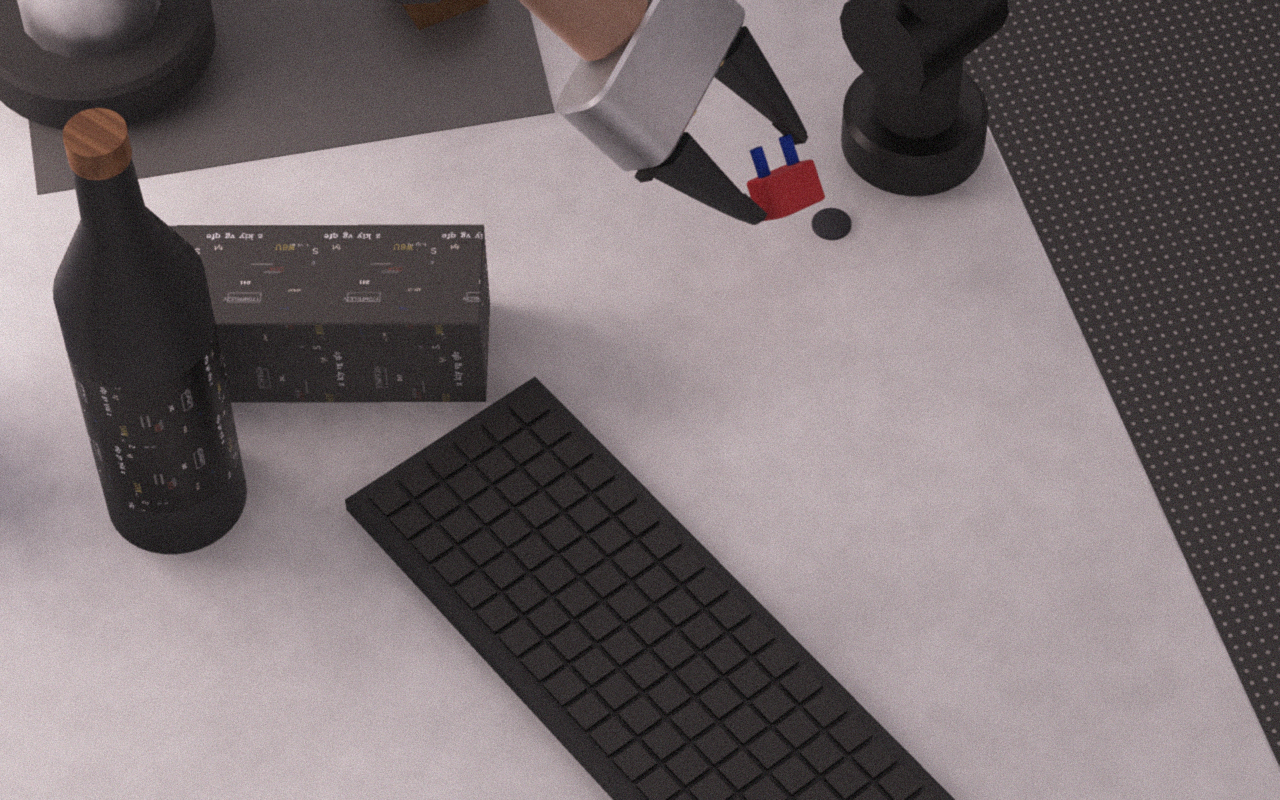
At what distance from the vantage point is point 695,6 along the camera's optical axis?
66.70 inches

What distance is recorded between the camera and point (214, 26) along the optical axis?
6.299 feet

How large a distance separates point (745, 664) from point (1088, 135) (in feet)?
4.92

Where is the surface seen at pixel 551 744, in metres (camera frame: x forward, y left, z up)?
(1.638, 0.046, -0.177)

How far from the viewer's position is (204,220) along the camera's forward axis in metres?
1.85

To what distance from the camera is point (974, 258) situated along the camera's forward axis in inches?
71.81

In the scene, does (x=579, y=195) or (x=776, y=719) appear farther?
(x=579, y=195)

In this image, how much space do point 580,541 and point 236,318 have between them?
221 mm

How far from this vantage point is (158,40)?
188.2 cm

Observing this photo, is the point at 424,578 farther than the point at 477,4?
No

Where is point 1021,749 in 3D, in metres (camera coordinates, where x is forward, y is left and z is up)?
(1.634, -0.196, -0.179)

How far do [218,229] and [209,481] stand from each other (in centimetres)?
15.7

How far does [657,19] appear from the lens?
1.68 metres

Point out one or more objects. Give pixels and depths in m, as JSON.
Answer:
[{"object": "box", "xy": [349, 311], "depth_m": 1.715}, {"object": "coin", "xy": [831, 224], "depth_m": 1.837}]

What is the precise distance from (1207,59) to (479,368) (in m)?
1.53

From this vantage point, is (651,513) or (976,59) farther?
(976,59)

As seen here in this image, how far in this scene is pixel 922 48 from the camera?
1.75m

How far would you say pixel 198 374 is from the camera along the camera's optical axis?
1.60 meters
